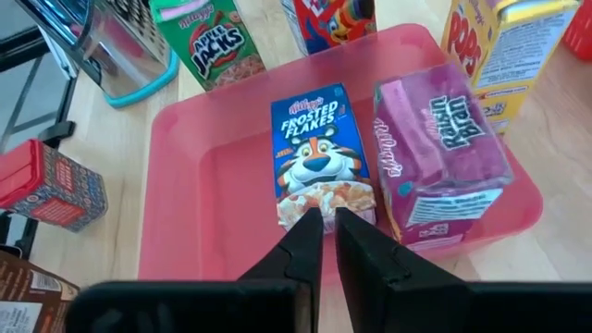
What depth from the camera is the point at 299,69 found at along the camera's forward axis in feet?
0.880

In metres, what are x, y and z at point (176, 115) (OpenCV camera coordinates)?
(-0.115, -0.051, 0.285)

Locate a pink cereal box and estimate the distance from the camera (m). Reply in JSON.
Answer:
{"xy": [439, 162], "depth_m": 0.130}

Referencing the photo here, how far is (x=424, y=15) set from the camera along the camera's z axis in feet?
1.119

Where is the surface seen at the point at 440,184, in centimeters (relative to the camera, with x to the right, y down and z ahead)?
(6.1, 0.7, 12.6)

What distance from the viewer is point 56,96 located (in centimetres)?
47.0

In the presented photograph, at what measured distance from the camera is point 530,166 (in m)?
0.233

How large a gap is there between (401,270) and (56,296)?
0.303 metres

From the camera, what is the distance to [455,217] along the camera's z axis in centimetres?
13.8

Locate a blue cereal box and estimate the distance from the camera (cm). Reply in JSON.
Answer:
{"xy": [318, 152], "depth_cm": 23.9}

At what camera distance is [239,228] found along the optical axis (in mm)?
275

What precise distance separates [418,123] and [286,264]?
10.5cm

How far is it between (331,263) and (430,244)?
8.4cm

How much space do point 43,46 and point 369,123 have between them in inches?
23.98

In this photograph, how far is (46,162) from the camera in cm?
28.5

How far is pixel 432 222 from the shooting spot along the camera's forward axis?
14.7 cm

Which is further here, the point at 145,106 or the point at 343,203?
the point at 145,106

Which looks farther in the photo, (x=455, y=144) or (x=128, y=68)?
(x=128, y=68)
